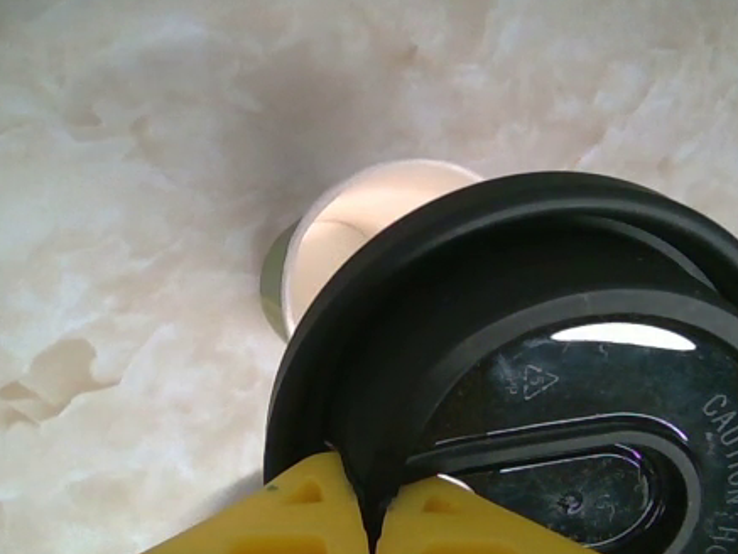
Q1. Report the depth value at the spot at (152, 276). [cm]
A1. Its depth is about 28.8 centimetres.

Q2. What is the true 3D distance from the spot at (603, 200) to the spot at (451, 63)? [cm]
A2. I get 26.5 centimetres.

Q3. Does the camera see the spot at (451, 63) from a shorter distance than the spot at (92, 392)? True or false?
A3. false

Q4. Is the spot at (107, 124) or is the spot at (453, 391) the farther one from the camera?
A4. I'd go with the spot at (107, 124).

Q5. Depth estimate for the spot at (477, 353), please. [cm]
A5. That's 8.1 centimetres.

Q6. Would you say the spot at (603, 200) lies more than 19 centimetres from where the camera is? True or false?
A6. false

